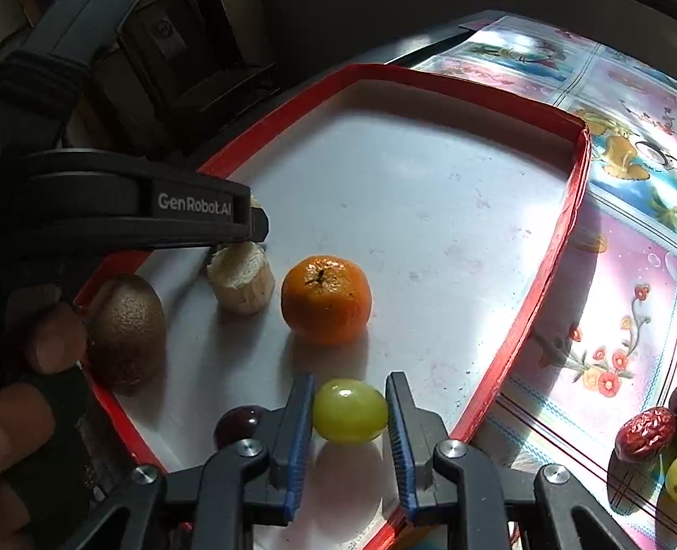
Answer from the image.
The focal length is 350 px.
[request] Compute the norm of the vector from the spot at pixel (494, 445) to the spot at pixel (445, 325). Answer in mm. No need to be exact. Digits only.
[reply] 55
[request] Less than 60 mm from the camera: is that where the spot at pixel (494, 445) is?
[reply] no
[request] What's the distance from my viewpoint to the spot at pixel (331, 306), in mm? No need to be exact. Digits only.
[reply] 125
[request] Camera distance of the spot at pixel (238, 502), in mm? No need to be exact. Digits only.
[reply] 58
[request] Quick check: how far is the spot at pixel (448, 485) from the spot at pixel (238, 502), in mm? No need to be exact. Digits only.
[reply] 46
